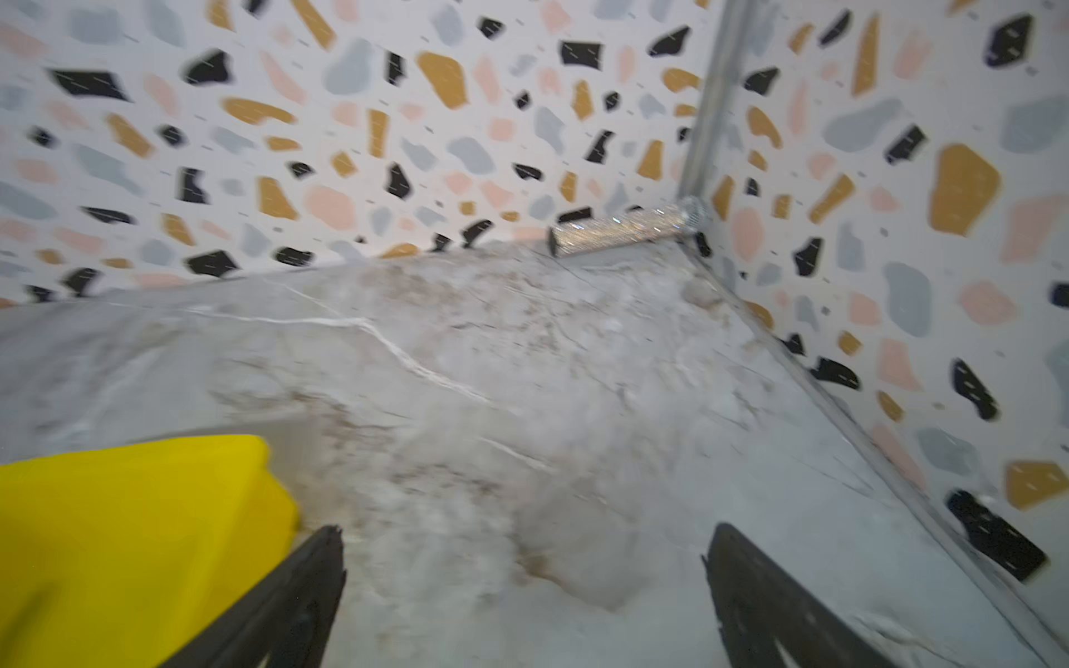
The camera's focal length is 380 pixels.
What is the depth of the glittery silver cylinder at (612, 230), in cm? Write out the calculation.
Actual size ≈ 22.4 cm
Endpoints: (548, 243), (708, 211)
Size in pixels = sqrt((708 - 548)^2 + (243 - 211)^2) = 163 px
Depth = focal length * actual size / size in pixels = 380 * 22.4 / 163 = 52.2 cm
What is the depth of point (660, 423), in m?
0.317
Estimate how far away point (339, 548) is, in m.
0.093
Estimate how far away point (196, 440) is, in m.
0.229
